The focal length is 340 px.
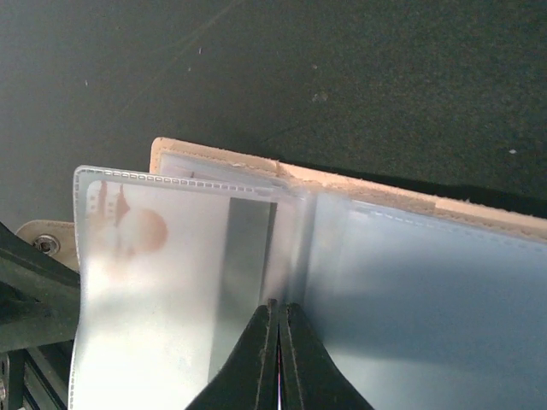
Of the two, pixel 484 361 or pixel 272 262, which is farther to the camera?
pixel 272 262

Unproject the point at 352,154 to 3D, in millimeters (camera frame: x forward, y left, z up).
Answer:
(85, -21, 13)

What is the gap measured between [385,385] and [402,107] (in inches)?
2.58

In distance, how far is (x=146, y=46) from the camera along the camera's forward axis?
0.13m

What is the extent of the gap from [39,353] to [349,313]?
0.783ft

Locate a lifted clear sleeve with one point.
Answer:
(145,282)

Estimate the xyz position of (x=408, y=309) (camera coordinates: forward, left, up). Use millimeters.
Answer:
(74, -31, -23)

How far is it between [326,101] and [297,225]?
0.110 feet

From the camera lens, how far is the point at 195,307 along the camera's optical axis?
9.0cm

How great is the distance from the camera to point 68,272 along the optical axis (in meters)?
0.10

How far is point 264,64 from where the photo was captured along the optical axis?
10.0 centimetres

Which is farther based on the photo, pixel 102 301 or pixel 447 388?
pixel 102 301

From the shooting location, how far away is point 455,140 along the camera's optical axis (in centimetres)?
7.1

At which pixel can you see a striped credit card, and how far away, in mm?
(244, 248), 88 mm

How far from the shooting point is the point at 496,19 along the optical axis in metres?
0.07

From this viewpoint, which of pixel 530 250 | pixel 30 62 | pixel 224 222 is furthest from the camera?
pixel 30 62

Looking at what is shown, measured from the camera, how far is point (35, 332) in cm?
10.3

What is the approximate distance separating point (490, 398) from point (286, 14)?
4.12 inches

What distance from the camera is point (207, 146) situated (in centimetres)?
11.6

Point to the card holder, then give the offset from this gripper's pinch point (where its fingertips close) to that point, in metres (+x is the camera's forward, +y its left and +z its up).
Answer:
(427, 282), offset (-0.024, -0.031, 0.017)
